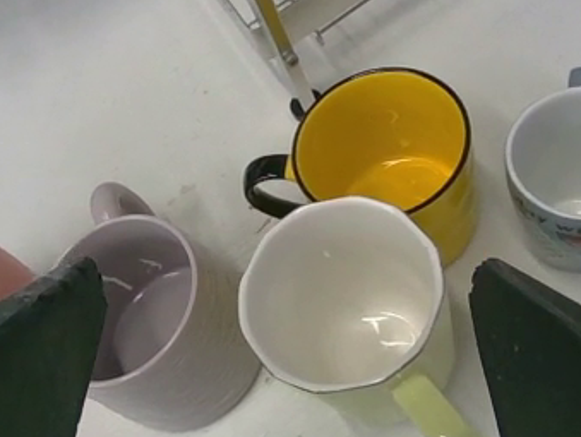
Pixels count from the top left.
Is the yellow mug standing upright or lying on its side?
The yellow mug is standing upright.

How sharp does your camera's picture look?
Slightly soft and grainy

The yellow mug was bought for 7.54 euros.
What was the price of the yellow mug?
7.54 euros

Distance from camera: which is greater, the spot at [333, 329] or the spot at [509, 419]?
That's the spot at [333, 329].

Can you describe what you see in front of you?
Several mugs stand on a white surface, including a yellow one with a dark rim, a greyish-purple one and one that is white inside with a pale green handle. Another mug is partly cut off at the right, and part of a metal object shows at the top. Dark gripper fingers reach in from the left and right edges.

